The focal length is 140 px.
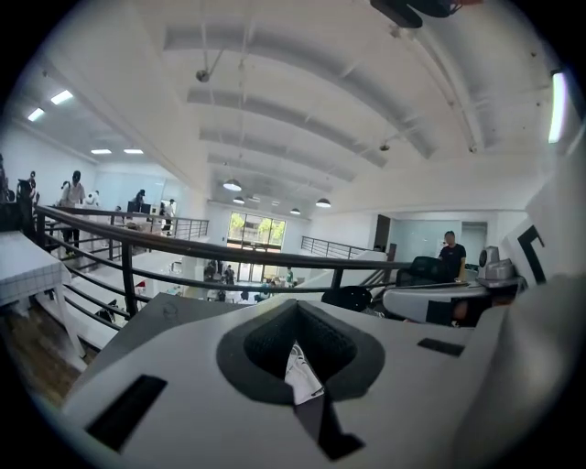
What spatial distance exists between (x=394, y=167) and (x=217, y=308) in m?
5.562

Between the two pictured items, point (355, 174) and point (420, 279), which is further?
point (355, 174)

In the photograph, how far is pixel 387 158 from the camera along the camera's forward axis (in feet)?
11.398

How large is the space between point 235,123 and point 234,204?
374.1 cm

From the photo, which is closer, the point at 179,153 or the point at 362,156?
the point at 179,153

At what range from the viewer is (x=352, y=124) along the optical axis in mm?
2632

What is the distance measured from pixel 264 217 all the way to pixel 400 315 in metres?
6.648

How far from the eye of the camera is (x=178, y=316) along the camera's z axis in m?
0.403

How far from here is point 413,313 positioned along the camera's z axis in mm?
93

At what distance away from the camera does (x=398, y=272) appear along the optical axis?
1.093 meters

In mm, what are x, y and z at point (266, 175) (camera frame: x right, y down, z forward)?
(-1111, -2321, 5293)

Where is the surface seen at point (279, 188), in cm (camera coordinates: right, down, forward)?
(-69.3, -210.2, 631.8)

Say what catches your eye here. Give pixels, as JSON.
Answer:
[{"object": "white printed scrap", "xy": [299, 374]}]

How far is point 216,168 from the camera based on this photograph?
4943mm

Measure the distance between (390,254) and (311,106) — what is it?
14.433ft

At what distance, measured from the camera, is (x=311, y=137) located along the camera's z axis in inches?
133.89

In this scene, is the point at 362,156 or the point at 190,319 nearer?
the point at 190,319

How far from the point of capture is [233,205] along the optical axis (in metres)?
6.080
